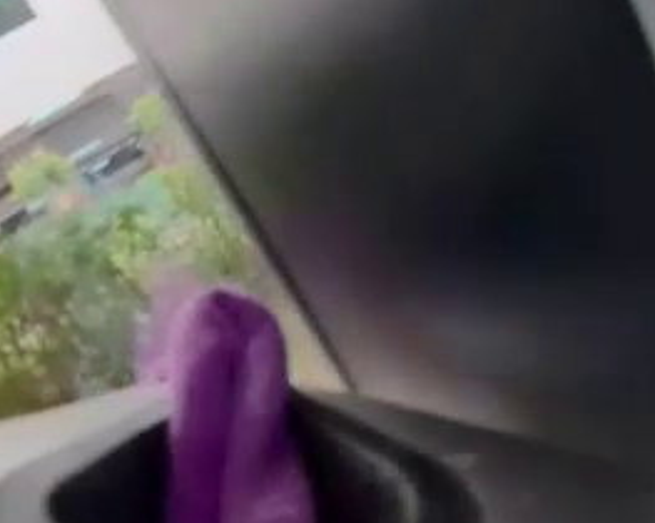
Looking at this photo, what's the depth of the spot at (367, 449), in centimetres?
7 centimetres
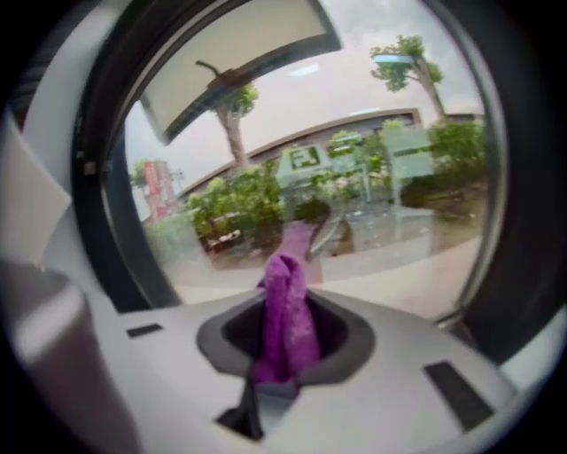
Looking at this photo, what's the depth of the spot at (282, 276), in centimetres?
9 centimetres
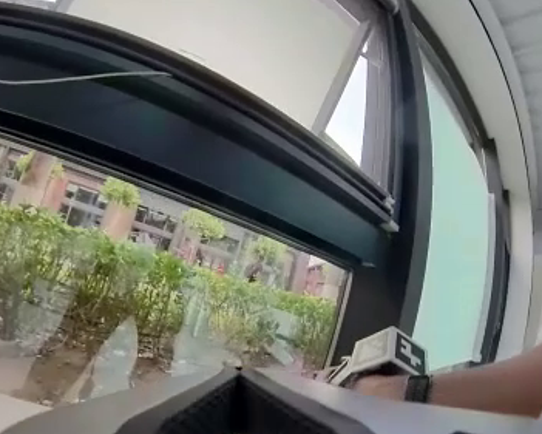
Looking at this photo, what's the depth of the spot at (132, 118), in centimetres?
20 centimetres
